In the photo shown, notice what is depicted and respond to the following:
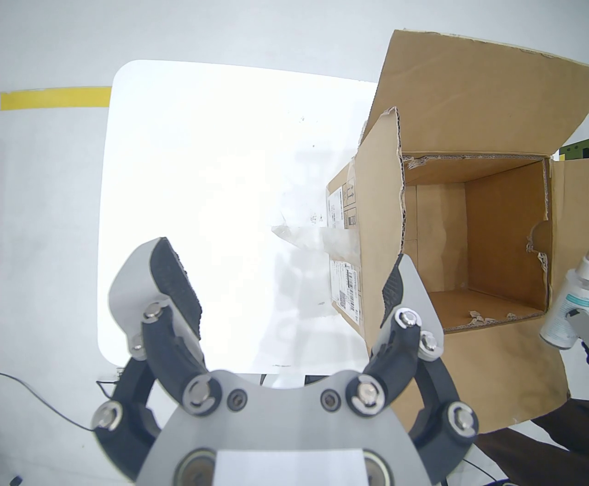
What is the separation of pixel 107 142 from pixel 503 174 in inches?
28.32

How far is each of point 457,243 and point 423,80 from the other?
1.192 feet

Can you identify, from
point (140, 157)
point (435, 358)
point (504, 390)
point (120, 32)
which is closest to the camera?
point (435, 358)

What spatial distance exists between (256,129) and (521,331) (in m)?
0.528

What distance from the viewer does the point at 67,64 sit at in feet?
3.048

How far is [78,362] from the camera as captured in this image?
968 millimetres

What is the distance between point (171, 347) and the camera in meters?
0.072

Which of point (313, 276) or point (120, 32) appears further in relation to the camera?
point (120, 32)

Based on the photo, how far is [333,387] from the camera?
0.060 m

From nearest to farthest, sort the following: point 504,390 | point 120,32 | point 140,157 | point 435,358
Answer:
point 435,358 < point 504,390 < point 140,157 < point 120,32

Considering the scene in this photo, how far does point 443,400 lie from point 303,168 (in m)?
0.407

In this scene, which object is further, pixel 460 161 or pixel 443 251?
pixel 443 251

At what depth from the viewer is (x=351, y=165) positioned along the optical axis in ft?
0.810

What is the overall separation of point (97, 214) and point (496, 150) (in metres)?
1.359

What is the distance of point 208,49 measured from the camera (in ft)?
3.194

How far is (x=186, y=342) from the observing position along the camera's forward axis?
3.36 inches

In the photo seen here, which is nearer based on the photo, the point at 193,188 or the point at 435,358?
the point at 435,358

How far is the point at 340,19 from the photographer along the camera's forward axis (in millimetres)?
1008

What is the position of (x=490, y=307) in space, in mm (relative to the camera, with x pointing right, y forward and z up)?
(325, 331, -100)

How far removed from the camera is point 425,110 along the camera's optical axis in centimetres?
22.5

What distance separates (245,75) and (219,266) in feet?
1.214

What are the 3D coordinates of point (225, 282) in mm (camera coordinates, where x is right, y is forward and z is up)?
(-117, 419, -72)

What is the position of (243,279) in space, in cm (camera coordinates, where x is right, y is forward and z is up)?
(-8.3, 42.2, -6.6)
